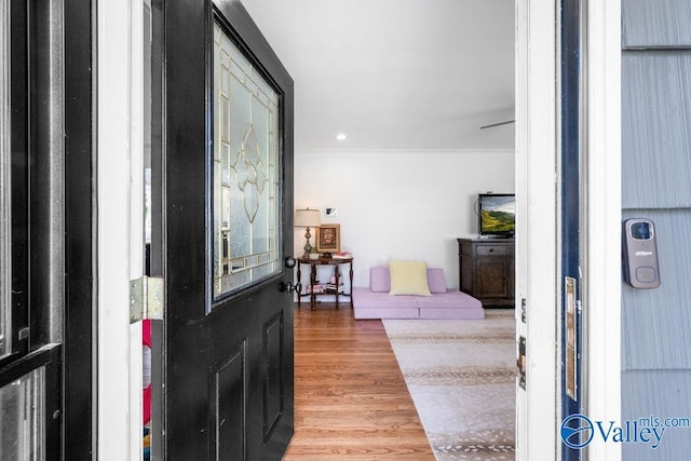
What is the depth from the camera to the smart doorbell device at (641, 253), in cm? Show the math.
Edges: (638, 218), (642, 289)
Real span across the view ≈ 14.1 cm
Apparent span = sqrt((642 - 638)^2 + (289 - 218)^2) = 71 px
Focal length ≈ 330 px
Depth = focal length * real span / apparent span = 330 * 14.1 / 71 = 65.5 cm
